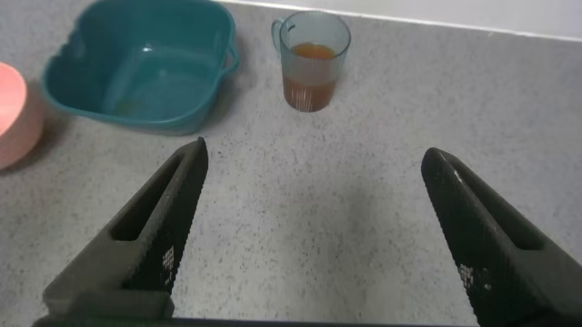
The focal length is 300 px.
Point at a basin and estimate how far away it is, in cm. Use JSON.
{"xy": [145, 63], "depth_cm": 45.3}
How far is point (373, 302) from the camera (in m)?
0.32
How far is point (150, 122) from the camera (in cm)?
31.5
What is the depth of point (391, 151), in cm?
40.1
